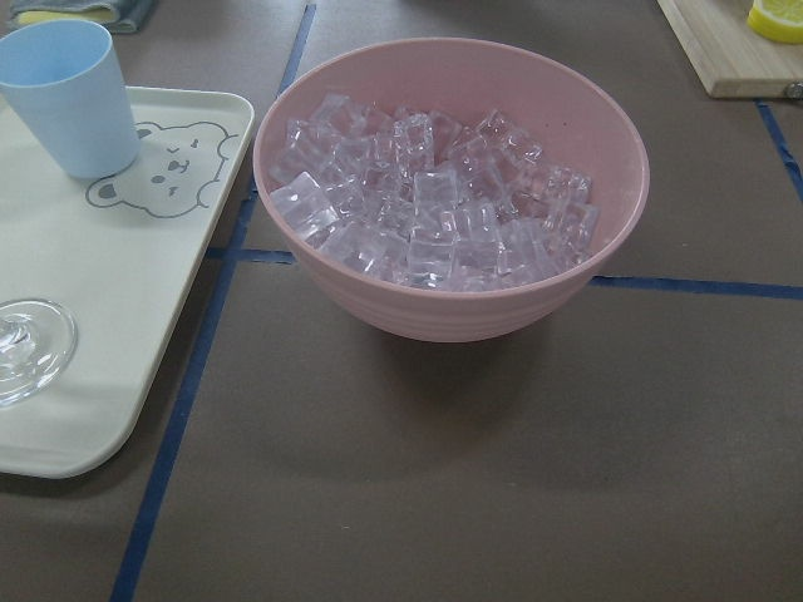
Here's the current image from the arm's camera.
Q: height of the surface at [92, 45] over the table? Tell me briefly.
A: Measured up from the table, the surface at [92, 45] is at 7.3 centimeters.
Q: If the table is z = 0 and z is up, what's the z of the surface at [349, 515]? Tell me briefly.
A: The surface at [349, 515] is 0.0 centimeters above the table.
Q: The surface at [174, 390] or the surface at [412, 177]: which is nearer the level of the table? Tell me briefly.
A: Of the surface at [174, 390] and the surface at [412, 177], the surface at [174, 390] is lower.
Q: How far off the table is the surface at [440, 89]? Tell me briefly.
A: Relative to the table, the height of the surface at [440, 89] is 6.9 centimeters.
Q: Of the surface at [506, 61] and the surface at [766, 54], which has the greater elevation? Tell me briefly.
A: Of the surface at [506, 61] and the surface at [766, 54], the surface at [506, 61] is higher.
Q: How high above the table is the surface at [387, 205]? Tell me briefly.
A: The surface at [387, 205] is 6.1 centimeters above the table.
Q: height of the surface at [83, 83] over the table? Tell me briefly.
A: Relative to the table, the height of the surface at [83, 83] is 7.7 centimeters.
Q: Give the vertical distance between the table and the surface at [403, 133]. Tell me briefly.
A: The surface at [403, 133] is 6.1 centimeters above the table.
